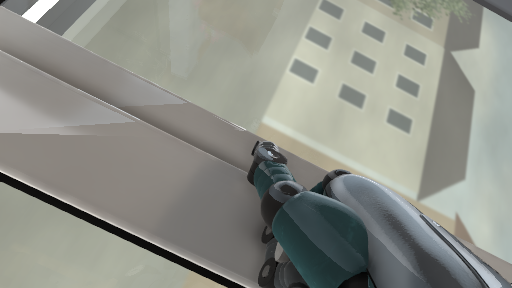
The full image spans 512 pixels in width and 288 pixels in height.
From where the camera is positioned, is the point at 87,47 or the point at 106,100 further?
the point at 87,47

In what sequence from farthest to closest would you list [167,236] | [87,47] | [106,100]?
[87,47], [106,100], [167,236]

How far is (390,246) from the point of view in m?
0.087

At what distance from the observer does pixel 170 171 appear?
0.181m

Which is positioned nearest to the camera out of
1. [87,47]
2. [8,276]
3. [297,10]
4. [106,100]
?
[106,100]

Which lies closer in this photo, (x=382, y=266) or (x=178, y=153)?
(x=382, y=266)

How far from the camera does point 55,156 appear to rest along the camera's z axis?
0.169 meters

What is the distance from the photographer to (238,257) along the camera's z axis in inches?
6.82

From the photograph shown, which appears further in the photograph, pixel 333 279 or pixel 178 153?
pixel 178 153

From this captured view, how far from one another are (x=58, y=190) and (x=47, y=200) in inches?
1.56

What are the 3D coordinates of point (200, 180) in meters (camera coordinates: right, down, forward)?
(-0.034, 0.022, 0.184)

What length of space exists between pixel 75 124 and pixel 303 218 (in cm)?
14.7

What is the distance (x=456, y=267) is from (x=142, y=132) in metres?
0.167

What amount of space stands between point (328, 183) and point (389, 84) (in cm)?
271.8

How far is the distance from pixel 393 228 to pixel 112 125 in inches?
6.37

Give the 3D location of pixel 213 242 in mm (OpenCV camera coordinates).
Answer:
(-24, 57, 173)

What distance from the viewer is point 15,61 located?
183mm

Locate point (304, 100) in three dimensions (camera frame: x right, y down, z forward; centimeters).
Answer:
(37.0, -33.1, 229.6)

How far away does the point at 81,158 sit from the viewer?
0.564 feet

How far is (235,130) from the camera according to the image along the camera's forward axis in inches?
8.88

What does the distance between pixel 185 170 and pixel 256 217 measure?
52 mm

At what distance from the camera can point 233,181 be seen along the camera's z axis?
18.8cm

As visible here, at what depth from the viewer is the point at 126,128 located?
18.4cm
